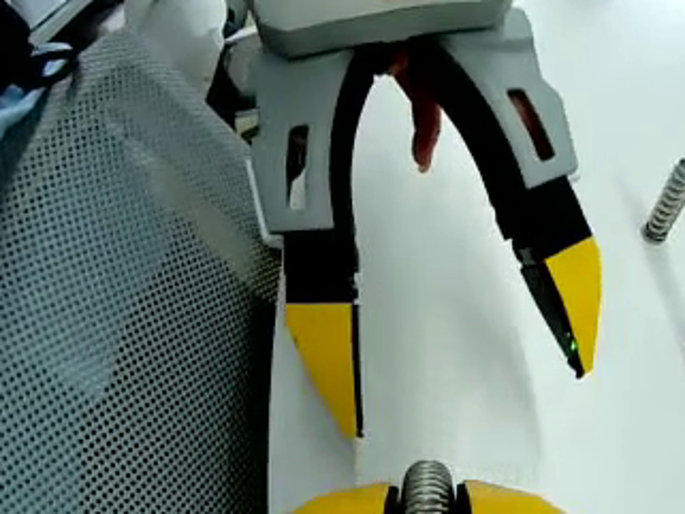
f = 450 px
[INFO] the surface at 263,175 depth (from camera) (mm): 140
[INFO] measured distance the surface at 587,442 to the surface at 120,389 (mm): 213
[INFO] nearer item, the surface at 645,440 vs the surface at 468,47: surface at 468,47
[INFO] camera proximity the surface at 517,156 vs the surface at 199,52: surface at 517,156
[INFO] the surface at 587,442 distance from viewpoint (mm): 166
